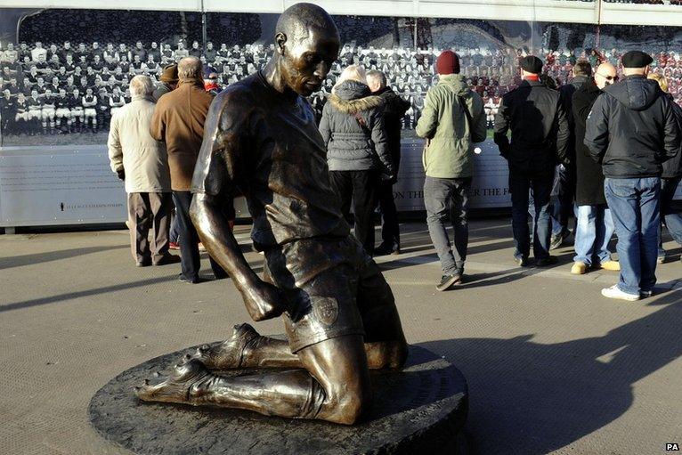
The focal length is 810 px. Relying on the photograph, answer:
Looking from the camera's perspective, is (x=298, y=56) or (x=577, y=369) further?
(x=577, y=369)

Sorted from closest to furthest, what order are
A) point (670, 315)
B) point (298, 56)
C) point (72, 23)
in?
point (298, 56) → point (670, 315) → point (72, 23)

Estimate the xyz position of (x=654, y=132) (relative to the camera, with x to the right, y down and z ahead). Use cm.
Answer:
(246, -75, 634)

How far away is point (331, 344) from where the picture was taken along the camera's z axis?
3387 millimetres

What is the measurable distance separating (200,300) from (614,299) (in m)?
3.38

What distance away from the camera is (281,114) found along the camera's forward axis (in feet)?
11.5

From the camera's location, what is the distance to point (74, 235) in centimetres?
1030

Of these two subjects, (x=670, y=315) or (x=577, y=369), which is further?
(x=670, y=315)

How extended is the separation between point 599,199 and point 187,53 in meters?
5.59

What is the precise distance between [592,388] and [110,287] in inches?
179

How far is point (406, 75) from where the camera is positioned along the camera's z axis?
10.9m

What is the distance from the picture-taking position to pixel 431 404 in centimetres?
358

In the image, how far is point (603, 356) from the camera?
200 inches

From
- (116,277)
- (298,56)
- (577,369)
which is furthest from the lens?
(116,277)

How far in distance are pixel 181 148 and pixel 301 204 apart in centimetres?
406

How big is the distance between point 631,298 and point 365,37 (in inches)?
225

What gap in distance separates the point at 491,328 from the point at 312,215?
2.61 metres

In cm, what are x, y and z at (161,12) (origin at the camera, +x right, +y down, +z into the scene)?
(-226, -272, 1022)

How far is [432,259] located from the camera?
27.5 feet

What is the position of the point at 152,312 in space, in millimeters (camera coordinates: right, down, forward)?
(-1499, 674, 6449)

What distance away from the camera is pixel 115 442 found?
3.34 meters

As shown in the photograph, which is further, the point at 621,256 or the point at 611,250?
the point at 611,250

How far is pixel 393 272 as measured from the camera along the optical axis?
7.78 m
